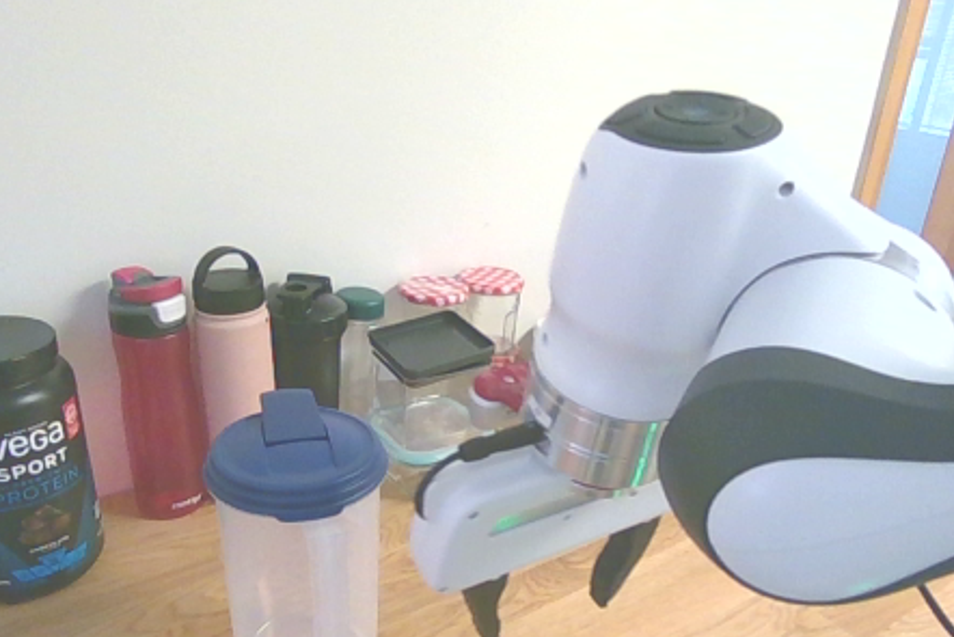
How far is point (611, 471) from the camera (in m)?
0.413
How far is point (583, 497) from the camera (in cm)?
46.2
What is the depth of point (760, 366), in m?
0.294
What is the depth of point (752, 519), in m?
0.284
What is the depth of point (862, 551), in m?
0.275
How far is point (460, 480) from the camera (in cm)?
41.9
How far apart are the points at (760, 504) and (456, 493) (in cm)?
17.5
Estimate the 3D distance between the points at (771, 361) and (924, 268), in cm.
10.2
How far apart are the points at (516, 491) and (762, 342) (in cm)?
15.9
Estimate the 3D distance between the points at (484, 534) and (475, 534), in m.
0.006
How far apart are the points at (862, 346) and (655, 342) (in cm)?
9.2
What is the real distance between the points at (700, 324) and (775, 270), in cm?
3.7
